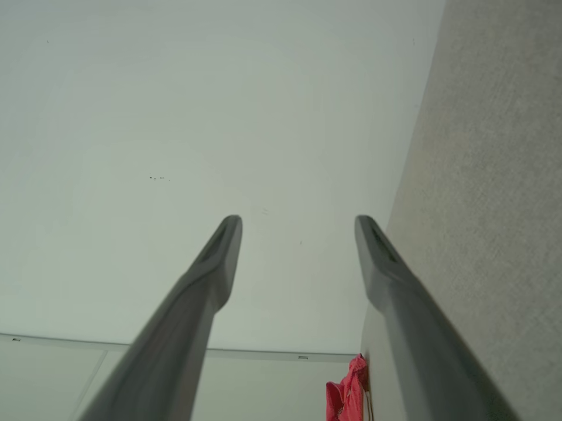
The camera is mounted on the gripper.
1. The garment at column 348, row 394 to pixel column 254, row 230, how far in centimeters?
43.5
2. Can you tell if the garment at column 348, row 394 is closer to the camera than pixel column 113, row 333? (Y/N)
Y.
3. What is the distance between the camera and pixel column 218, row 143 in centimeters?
62.6
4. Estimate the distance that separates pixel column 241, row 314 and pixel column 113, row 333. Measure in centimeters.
58.2
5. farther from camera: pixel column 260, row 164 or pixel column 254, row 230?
pixel column 254, row 230
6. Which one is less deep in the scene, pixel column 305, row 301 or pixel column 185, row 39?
pixel column 185, row 39
